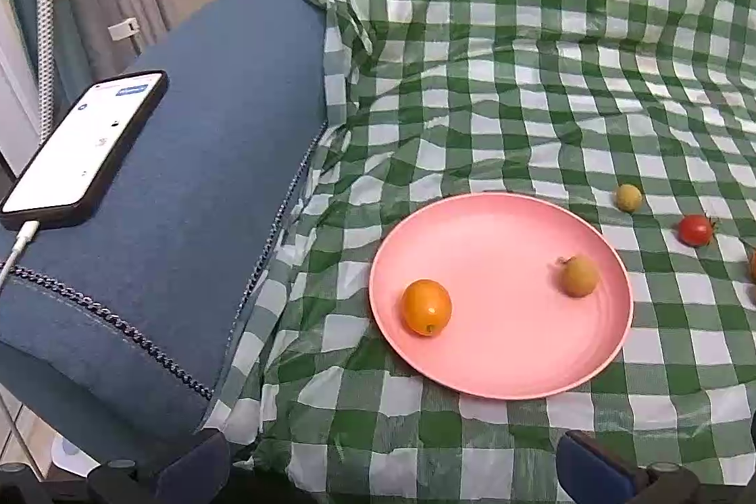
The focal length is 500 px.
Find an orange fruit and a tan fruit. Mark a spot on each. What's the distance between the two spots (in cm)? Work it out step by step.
Orange fruit: at (426, 306), depth ≈ 35.6 cm
Tan fruit: at (579, 275), depth ≈ 37.6 cm
Difference across the image ≈ 12.5 cm
Depth difference = 37.6 − 35.6 = 2.0 cm
Distance = √(difference across the image² + depth difference²) = √(12.5² + 2.0²) = 12.7 cm
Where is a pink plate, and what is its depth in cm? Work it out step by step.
Pixel: (502, 347)
Edges: (368, 278), (632, 313)
Size in pixels = √((632 − 368)² + (313 − 278)²) = 266 px
Real size ≈ 20.2 cm
Depth = focal length × real size ÷ size in pixels = 500 × 20.2 ÷ 266 = 38.0 cm
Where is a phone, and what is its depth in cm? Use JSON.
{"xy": [84, 148], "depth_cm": 27.5}
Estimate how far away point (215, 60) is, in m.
0.38
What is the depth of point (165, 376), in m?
0.27
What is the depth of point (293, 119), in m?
0.43
